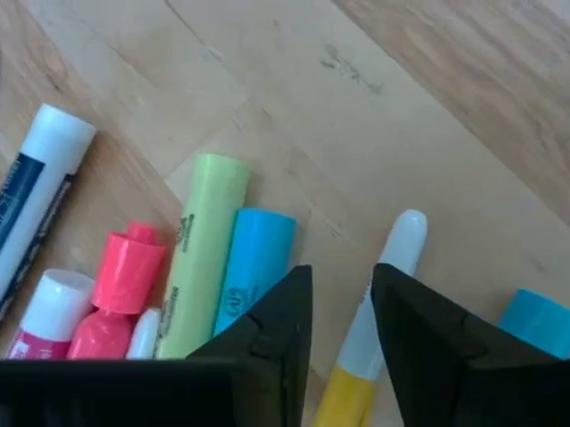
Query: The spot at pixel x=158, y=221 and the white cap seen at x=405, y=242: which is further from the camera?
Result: the spot at pixel x=158, y=221
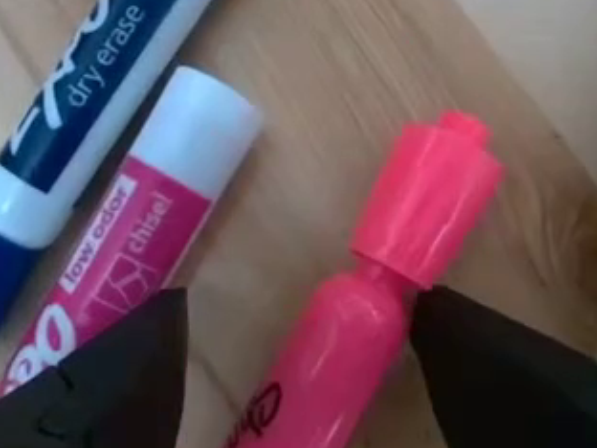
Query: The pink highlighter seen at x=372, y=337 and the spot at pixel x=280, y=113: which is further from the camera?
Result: the spot at pixel x=280, y=113
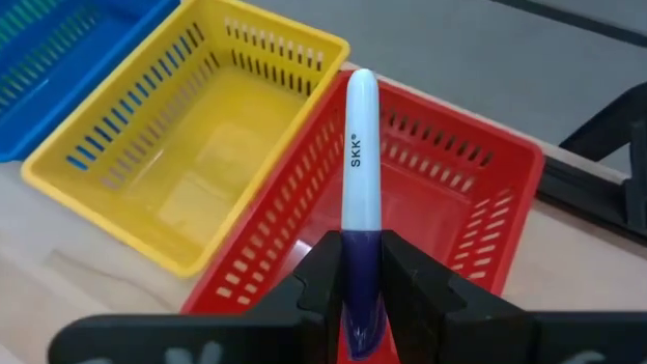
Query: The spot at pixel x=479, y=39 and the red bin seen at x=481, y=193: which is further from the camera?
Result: the spot at pixel x=479, y=39
